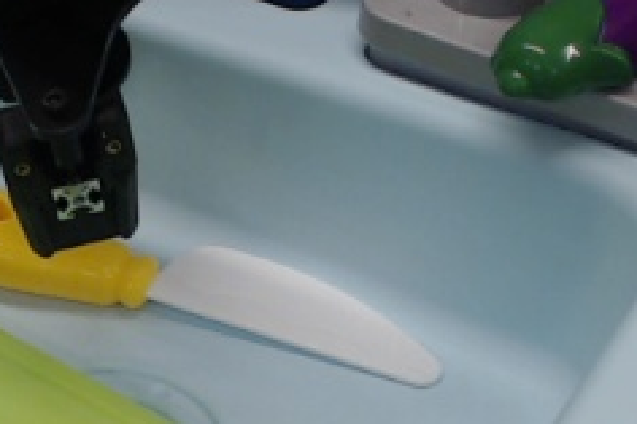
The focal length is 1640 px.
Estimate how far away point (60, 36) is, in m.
0.337
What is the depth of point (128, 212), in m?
0.370
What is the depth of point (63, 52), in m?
0.334
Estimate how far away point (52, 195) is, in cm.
35.6
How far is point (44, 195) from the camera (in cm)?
35.5
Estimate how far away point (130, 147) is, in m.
0.348
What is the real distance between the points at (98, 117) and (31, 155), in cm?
1.6
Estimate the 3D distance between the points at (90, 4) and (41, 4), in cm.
1.0
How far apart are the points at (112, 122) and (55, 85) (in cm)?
1.8
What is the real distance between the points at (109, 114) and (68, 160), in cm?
1.6
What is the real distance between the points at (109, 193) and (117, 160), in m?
0.024
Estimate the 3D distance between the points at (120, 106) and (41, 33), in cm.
2.3
